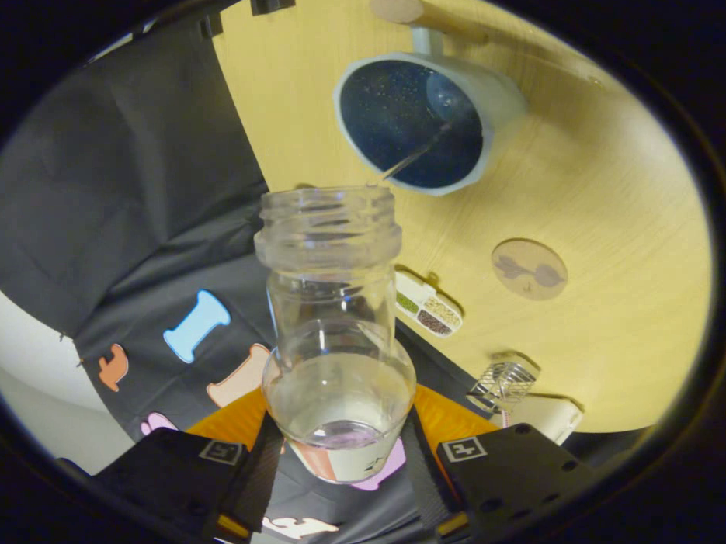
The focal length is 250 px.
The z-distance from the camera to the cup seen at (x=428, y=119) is 18.7 cm.
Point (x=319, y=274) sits 7.1 cm from the camera.
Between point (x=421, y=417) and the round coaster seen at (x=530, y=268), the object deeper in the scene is the round coaster seen at (x=530, y=268).
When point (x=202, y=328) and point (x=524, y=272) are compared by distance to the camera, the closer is point (x=524, y=272).
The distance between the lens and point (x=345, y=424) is 7.9 cm.
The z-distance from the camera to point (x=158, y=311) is 80.1 cm.
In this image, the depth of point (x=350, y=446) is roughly 7.7 cm.
